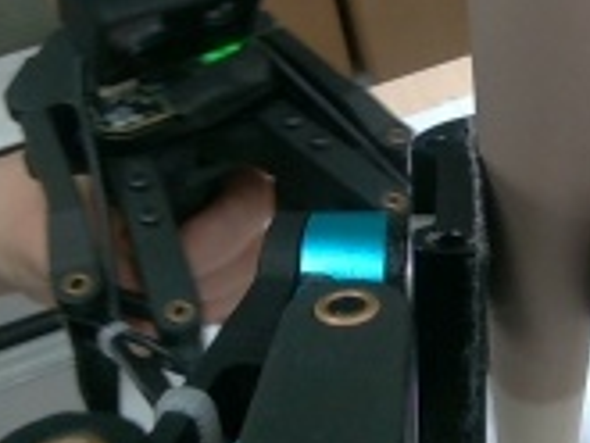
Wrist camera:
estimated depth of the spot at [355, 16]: 191.6 cm
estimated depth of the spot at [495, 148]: 8.2 cm
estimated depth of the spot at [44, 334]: 158.8 cm
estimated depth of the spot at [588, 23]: 6.7 cm
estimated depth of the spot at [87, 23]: 18.5 cm
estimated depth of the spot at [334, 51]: 200.8 cm
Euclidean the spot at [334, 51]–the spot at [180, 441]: 200.2 cm
